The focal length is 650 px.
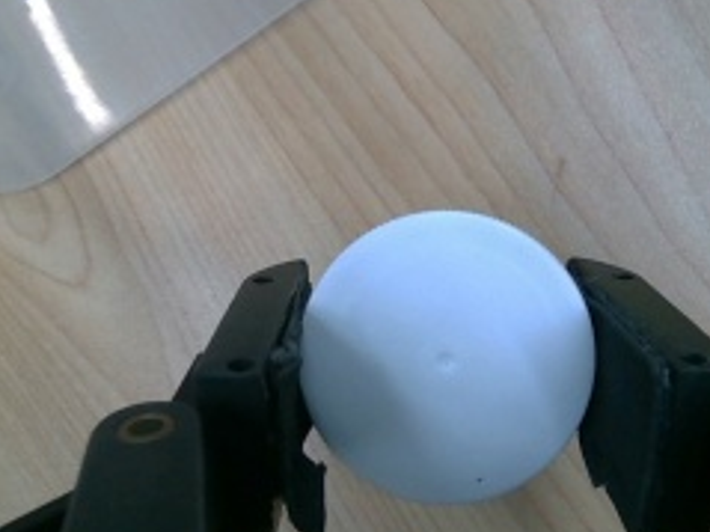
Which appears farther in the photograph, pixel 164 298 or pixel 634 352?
pixel 164 298

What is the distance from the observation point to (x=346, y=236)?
14.1 centimetres

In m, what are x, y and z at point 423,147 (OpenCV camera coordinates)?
(0.015, -0.026, 0.138)

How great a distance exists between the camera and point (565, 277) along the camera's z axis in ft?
0.283

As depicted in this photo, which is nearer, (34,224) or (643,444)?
(643,444)

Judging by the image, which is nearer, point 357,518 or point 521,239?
point 521,239

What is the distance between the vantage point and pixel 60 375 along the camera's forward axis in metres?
0.150

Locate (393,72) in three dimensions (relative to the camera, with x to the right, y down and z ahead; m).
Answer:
(0.008, -0.041, 0.138)

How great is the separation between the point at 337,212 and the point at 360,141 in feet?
0.053

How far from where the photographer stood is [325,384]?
0.284ft

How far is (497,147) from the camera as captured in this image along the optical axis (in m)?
0.137

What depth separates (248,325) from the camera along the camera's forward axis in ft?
0.276

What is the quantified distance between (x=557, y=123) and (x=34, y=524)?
0.117 meters

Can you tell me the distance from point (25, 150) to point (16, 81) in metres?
0.015

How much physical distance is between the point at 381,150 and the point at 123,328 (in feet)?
0.230

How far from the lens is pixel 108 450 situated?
0.065 meters

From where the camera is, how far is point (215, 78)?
14.2 centimetres
